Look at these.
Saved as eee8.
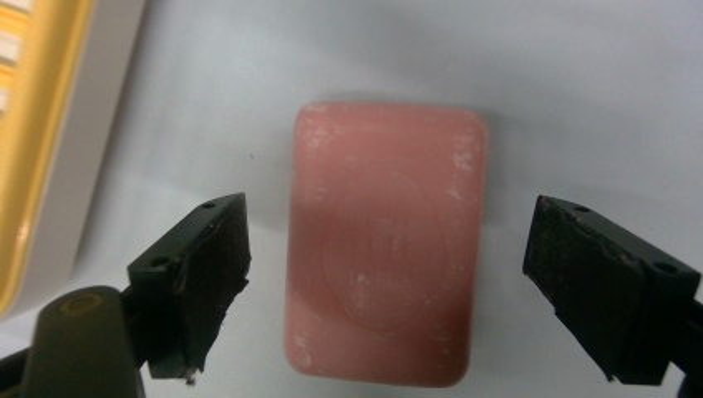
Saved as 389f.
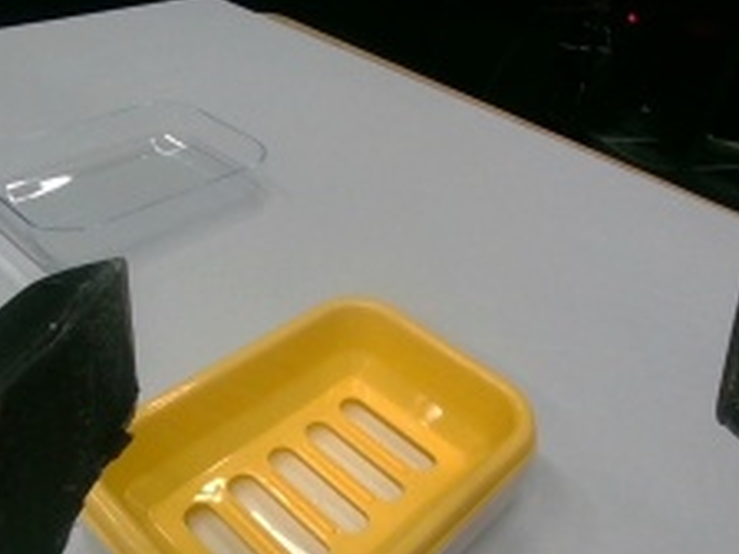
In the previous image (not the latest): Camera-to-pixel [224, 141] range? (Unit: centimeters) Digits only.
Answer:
12.6
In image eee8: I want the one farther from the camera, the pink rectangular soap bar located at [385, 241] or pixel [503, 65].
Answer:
pixel [503, 65]
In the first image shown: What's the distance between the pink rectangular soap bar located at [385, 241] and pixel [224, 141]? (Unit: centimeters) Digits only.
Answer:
6.8
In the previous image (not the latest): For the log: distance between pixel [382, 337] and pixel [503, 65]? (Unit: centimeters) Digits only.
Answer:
9.6
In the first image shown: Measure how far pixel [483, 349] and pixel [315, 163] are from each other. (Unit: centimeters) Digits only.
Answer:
9.0
